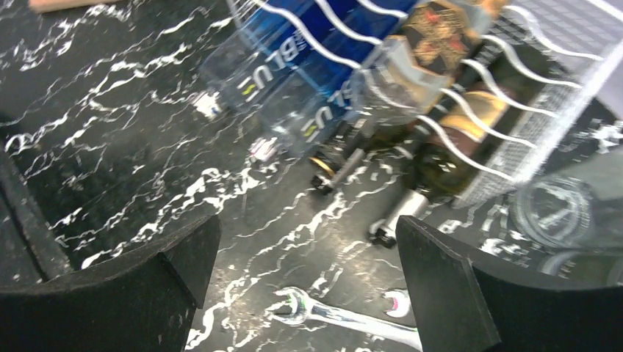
- A tight bounding box around the wine bottle at [440, 176] must grow to also include the blue bottle at [303, 109]. Which side edge has to be pushed outward, the right or left one?
A. right
B. left
- B. left
- Which direction in the camera image, left or right, would you advise sending the gripper so it ends up farther from the wine bottle at [440, 176]?
A. right
B. left
- B. left
- In a NumPy image array indexed as img[row, col] with row 0 at the top, is the row index of the blue bottle at [303, 109] smaller than that of the wine bottle at [440, 176]?
A. no
B. yes
- B. yes
